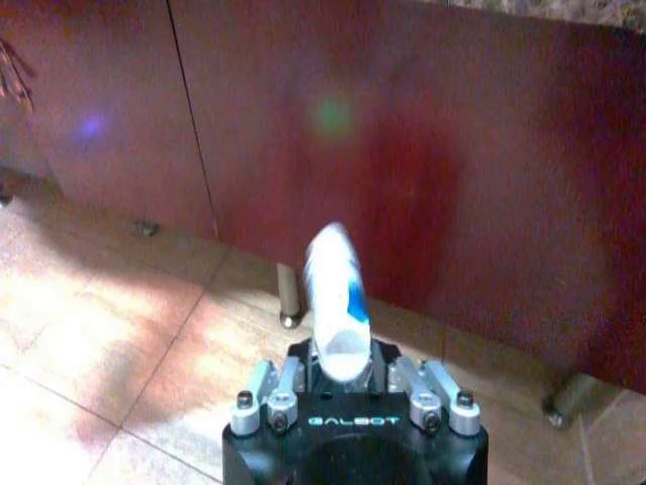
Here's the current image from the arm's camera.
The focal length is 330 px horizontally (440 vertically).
> From this vantage point, how far off is the tan floor tiles @ (120, 323)?
about 79.9 cm
> Could you estimate how far the surface at (203, 132) is from the camera?
about 53.9 cm
> The surface at (15, 336) is how far from the tan floor tiles @ (120, 323)?
about 23.1 cm
